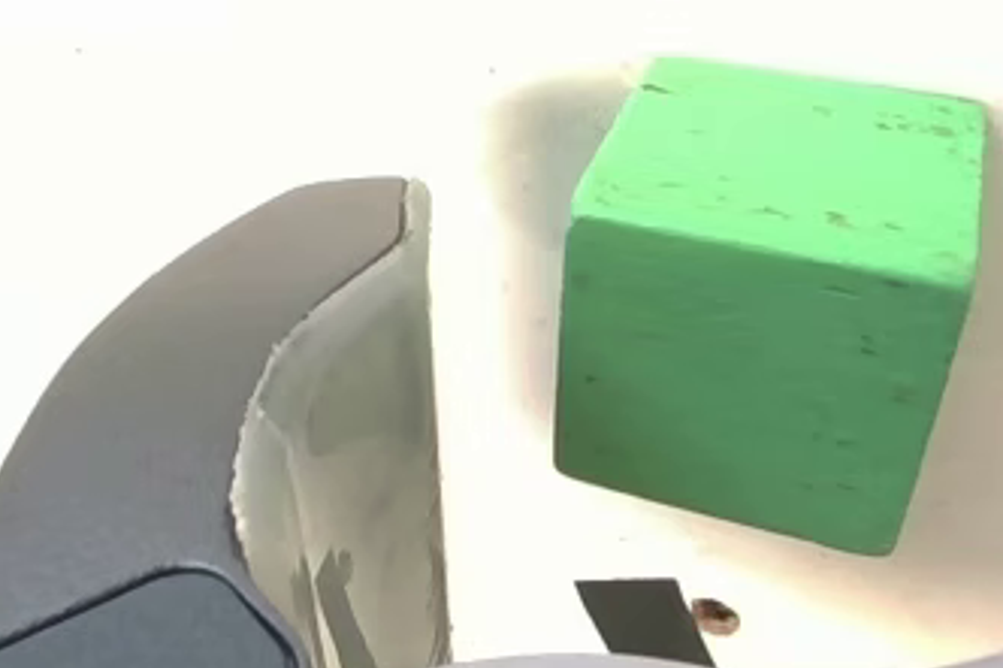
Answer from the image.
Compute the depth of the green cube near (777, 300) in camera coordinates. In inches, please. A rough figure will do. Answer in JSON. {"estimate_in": 5}
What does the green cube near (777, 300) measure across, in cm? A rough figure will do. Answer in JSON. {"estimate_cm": 4}
